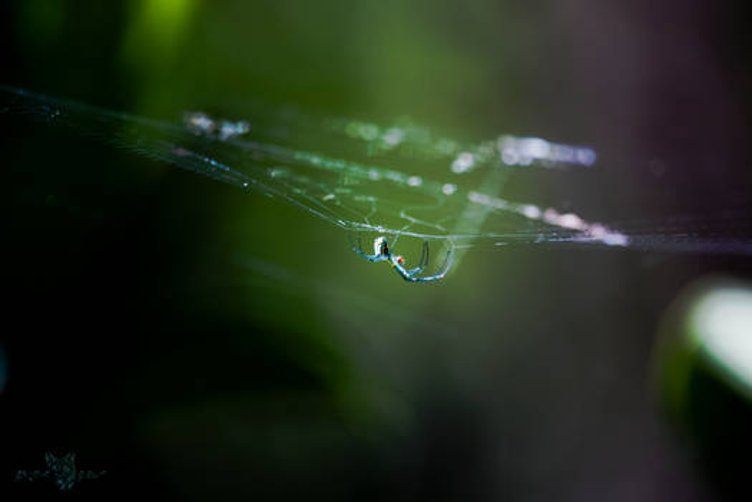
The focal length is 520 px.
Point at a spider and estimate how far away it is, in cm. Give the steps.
Position in the image: (401, 261)
Edges: (350, 244), (447, 271)
Apparent size = √((447 − 350)² + (271 − 244)²) = 101 px
Real size ≈ 1.4 cm
Depth = focal length × real size ÷ apparent size = 520 × 1.4 ÷ 101 = 7.2 cm
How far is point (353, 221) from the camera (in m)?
0.071
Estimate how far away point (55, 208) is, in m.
0.080
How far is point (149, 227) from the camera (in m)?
0.095
